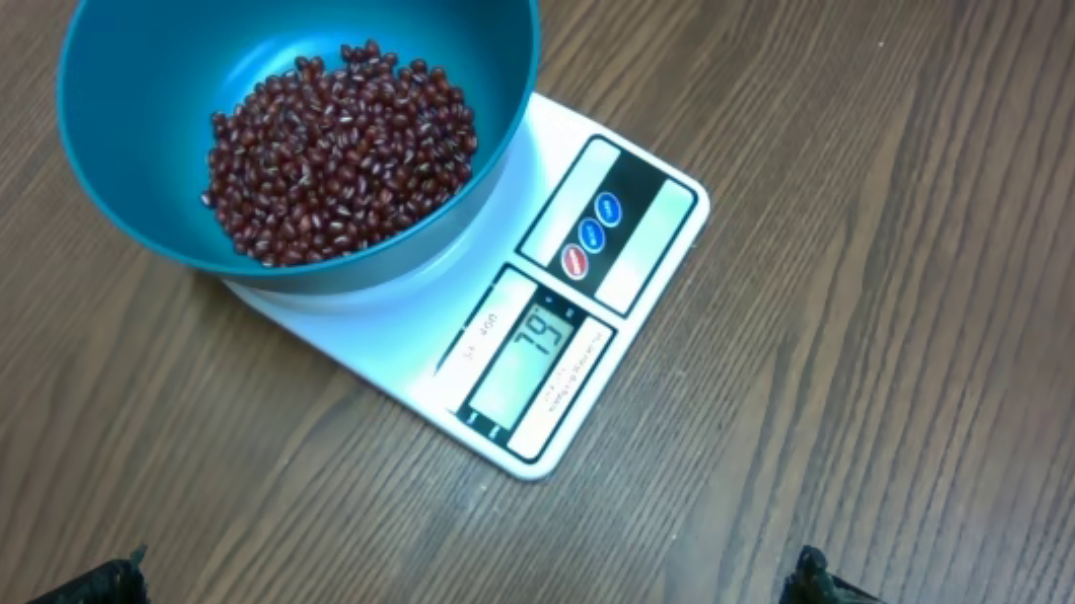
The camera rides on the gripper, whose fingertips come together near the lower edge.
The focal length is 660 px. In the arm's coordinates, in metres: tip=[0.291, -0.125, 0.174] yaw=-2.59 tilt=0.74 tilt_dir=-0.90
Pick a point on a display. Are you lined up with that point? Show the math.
Display: at (538, 341)
Where the gripper would land if it went straight down: (517, 568)
Error right in the image: about 0.009 m
Error up in the image: about 0.092 m
Image right, in the arm's axes = (cos(yaw), sin(yaw)) = (cos(-2.59), sin(-2.59)) = (-0.852, -0.524)
Image up, in the arm's axes = (-sin(yaw), cos(yaw)) = (0.524, -0.852)
Move = error right * image right + error up * image up = 0.009 * (-0.852, -0.524) + 0.092 * (0.524, -0.852) = (0.041, -0.083) m
Target = tip + move = (0.291, -0.125) + (0.041, -0.083) = (0.332, -0.208) m
Length of the move = sqrt(0.041^2 + (-0.083)^2) = 0.093 m
Lined up (within 0.02 m)? 0.093 >= 0.02, so no
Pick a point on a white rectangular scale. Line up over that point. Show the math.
White rectangular scale: at (487, 337)
Where the gripper would land if it went straight down: (517, 568)
Error right in the image: about -0.011 m
Error up in the image: about 0.093 m
Image right, in the arm's axes = (cos(yaw), sin(yaw)) = (cos(-2.59), sin(-2.59)) = (-0.852, -0.524)
Image up, in the arm's axes = (-sin(yaw), cos(yaw)) = (0.524, -0.852)
Move = error right * image right + error up * image up = -0.011 * (-0.852, -0.524) + 0.093 * (0.524, -0.852) = (0.058, -0.073) m
Target = tip + move = (0.291, -0.125) + (0.058, -0.073) = (0.349, -0.198) m
Length of the move = sqrt(0.058^2 + (-0.073)^2) = 0.093 m
Lined up before moving (within 0.02 m)? 0.093 >= 0.02, so no
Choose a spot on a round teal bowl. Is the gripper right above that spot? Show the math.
Round teal bowl: at (169, 59)
Where the gripper would land if it went straight down: (517, 568)
Error right in the image: about -0.139 m
Error up in the image: about 0.198 m
Image right, in the arm's axes = (cos(yaw), sin(yaw)) = (cos(-2.59), sin(-2.59)) = (-0.852, -0.524)
Image up, in the arm's axes = (-sin(yaw), cos(yaw)) = (0.524, -0.852)
Move = error right * image right + error up * image up = -0.139 * (-0.852, -0.524) + 0.198 * (0.524, -0.852) = (0.222, -0.096) m
Target = tip + move = (0.291, -0.125) + (0.222, -0.096) = (0.513, -0.221) m
Length of the move = sqrt(0.222^2 + (-0.096)^2) = 0.242 m
Lined up (within 0.02 m)? 0.242 >= 0.02, so no
